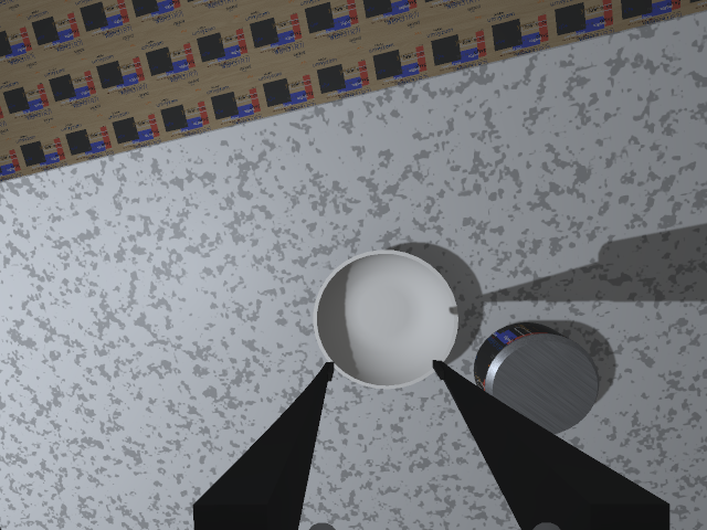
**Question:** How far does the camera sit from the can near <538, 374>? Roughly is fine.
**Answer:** Along the camera's viewing axis, the can near <538, 374> is 221 millimeters out.

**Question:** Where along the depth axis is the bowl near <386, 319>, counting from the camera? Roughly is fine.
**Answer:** The distance between the lens and the bowl near <386, 319> is 255 millimeters.

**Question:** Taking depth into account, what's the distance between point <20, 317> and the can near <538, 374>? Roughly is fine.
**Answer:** Taking depth into account, point <20, 317> and the can near <538, 374> are 475 millimeters apart.

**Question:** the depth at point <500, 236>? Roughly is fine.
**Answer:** In this image, the depth of point <500, 236> is roughly 243 millimeters.

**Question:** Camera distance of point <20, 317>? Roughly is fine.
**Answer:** The range from the camera to point <20, 317> is 286 millimeters.

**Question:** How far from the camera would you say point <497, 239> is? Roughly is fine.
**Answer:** The scene depth at point <497, 239> is 243 millimeters.

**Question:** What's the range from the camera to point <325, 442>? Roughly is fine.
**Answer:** Measured from the camera, point <325, 442> is 280 millimeters away.

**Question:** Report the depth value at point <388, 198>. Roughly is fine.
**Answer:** Point <388, 198> has a depth from the camera of 245 millimeters.

